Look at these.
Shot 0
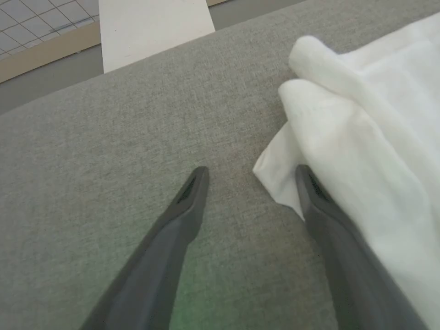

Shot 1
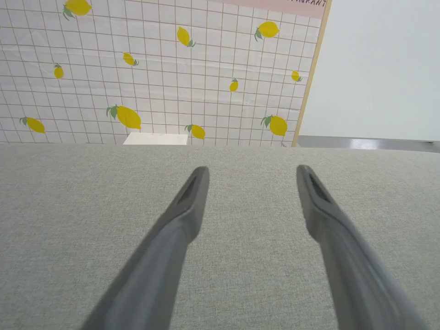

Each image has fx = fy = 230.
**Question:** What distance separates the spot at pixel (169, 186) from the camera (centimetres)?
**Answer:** 30.7

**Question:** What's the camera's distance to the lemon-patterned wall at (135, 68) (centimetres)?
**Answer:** 78.8

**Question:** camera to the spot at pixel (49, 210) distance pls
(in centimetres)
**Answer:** 26.8

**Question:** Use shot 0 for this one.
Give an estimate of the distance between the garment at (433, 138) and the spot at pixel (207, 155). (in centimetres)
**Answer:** 9.2

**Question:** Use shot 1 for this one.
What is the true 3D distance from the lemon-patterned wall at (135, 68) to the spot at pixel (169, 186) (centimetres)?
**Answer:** 64.1

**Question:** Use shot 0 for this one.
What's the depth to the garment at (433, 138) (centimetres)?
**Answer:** 7.5

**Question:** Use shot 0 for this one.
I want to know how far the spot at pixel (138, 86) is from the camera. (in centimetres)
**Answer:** 13.0

